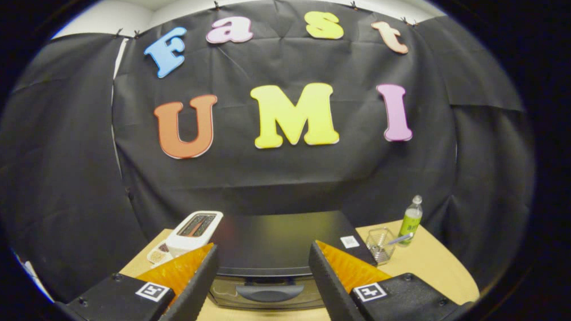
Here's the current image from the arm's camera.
Question: Estimate depth: the oven at (272, 251). (in centimetres) Leave out the unit.
Answer: 28.7

Question: depth of pixel (155, 114)
(in centimetres) Leave out the unit.
Answer: 68.1

Question: Which object has the greater depth, the toaster at (194, 232) or pixel (159, 281)?
Answer: toaster at (194, 232)

Question: Is pixel (258, 100) less than 30 cm away from where the picture was taken? True or false?
Answer: False.

Question: Compute the norm of the vector from the toaster at (194, 232) to the oven at (272, 251). (in centimetres) Leave out the unit.
Answer: 22.8

Question: Give me the depth of pixel (291, 49). (in centimetres) Leave out the unit.
Answer: 67.9

Question: Find the depth of pixel (139, 201). (in centimetres) Leave out the unit.
Answer: 70.2

Question: How far into the scene is pixel (213, 140), counting from the camera? (in centimetres) Leave out the unit.
Answer: 70.9

